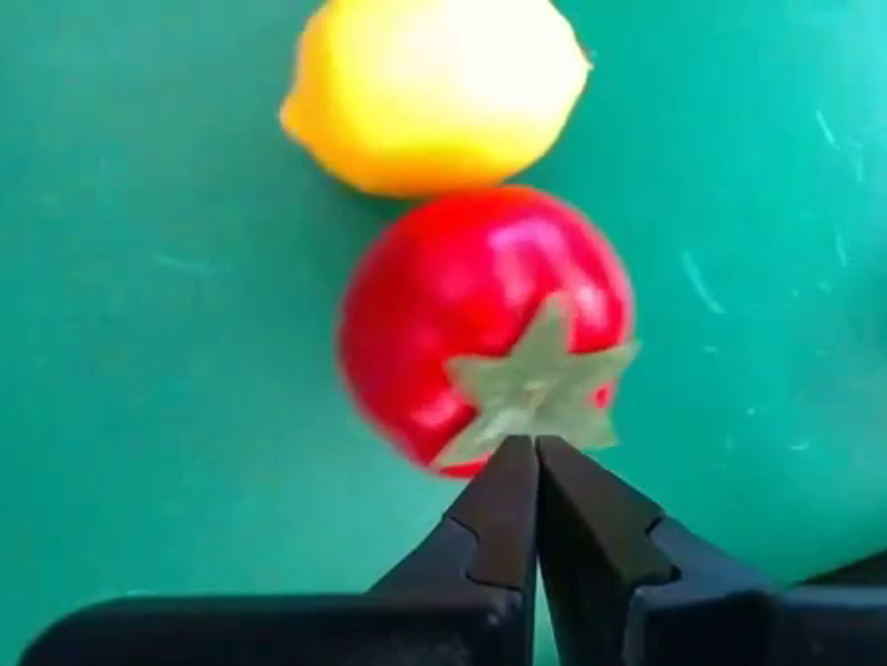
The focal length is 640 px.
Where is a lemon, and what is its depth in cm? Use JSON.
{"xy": [439, 81], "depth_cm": 13.1}
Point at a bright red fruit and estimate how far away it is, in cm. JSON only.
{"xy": [486, 349], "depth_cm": 12.8}
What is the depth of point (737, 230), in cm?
19.7
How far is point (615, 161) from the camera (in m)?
0.187
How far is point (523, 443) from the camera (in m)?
0.100
